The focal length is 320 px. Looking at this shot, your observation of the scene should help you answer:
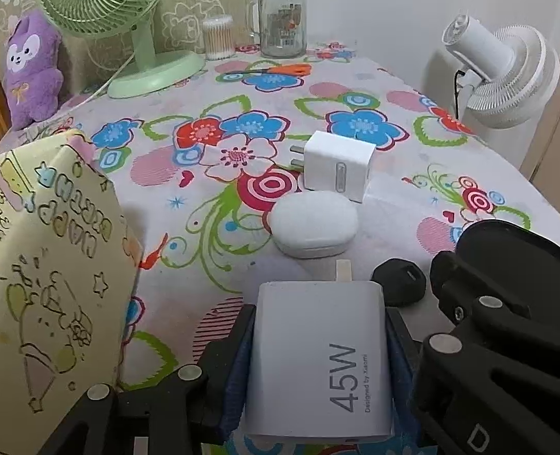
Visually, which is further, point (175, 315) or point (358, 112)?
point (358, 112)

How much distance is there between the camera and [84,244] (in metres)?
0.130

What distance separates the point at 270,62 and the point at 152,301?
42.6cm

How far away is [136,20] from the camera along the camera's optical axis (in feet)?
1.095

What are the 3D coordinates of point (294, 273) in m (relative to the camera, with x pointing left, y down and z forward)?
(-0.008, 0.027, 0.184)

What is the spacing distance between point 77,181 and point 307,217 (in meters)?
0.130

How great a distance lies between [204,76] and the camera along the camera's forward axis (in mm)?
436

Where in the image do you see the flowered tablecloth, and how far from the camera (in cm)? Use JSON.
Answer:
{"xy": [221, 128], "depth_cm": 30.8}

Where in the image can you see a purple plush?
[30, 71]

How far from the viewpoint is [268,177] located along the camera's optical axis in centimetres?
24.8

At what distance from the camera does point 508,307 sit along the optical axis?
0.071 meters

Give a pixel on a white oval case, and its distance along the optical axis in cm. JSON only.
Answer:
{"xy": [314, 223], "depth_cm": 18.7}

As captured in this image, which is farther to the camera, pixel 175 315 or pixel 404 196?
pixel 404 196

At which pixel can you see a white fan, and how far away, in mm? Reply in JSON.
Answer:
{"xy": [505, 76], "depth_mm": 504}

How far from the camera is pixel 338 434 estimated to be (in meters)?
0.075

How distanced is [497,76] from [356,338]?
0.724 metres

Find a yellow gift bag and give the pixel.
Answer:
[15, 283]

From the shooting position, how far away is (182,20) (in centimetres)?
49.7

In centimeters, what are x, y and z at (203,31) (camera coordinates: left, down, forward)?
(14.3, -34.2, 47.1)

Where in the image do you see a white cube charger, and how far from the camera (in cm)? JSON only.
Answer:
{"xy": [337, 169], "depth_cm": 21.0}

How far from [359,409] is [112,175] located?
28.5 cm

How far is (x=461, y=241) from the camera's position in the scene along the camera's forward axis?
117 millimetres

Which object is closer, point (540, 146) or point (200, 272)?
point (200, 272)
